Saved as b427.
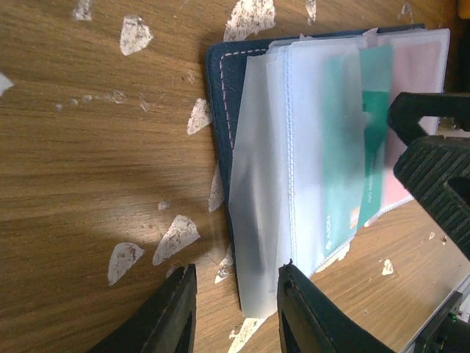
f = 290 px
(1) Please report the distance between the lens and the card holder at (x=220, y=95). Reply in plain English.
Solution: I'd say 8.5 centimetres.
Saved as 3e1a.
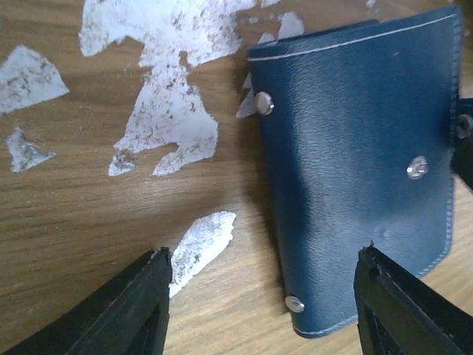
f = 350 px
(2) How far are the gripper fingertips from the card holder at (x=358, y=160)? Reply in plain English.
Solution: 4.5 centimetres in a straight line.
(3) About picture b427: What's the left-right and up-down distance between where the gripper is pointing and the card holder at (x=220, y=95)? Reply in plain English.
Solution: 0.5 centimetres to the left and 5.8 centimetres up to line up with the card holder at (x=220, y=95).
